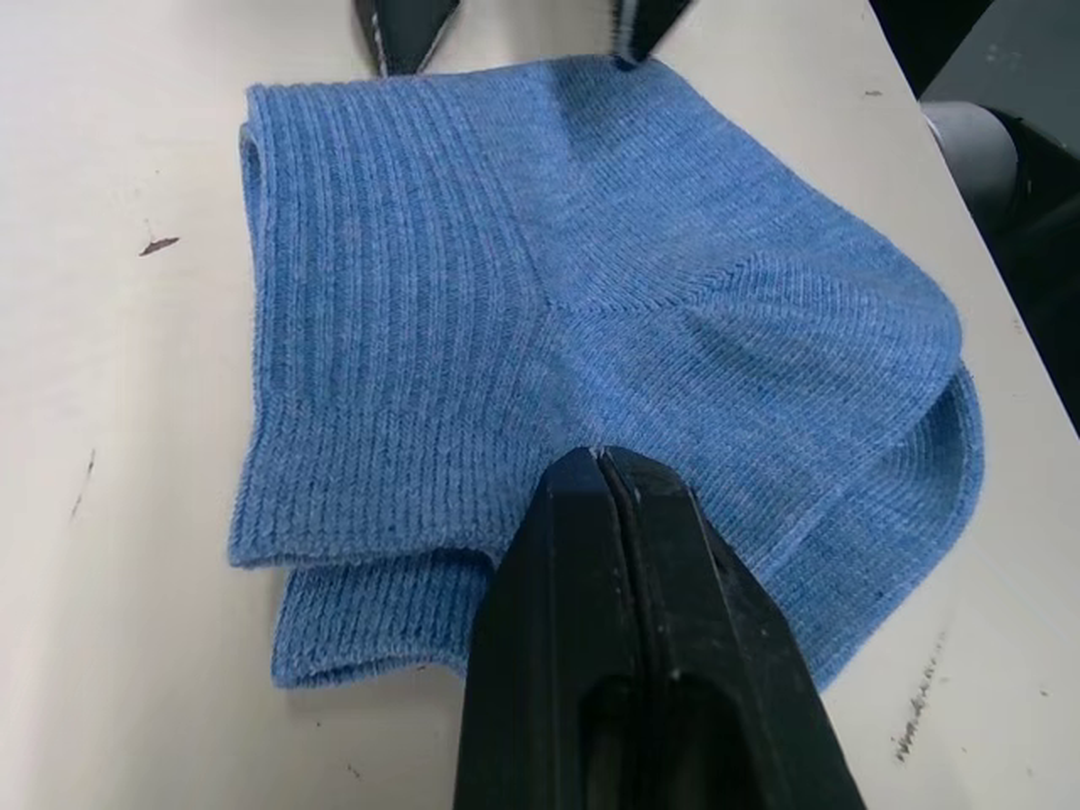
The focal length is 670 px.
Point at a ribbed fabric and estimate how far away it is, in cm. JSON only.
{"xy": [518, 265], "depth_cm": 10.8}
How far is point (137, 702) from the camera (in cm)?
8.8
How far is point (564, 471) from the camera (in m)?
0.087
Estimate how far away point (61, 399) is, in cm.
10.9
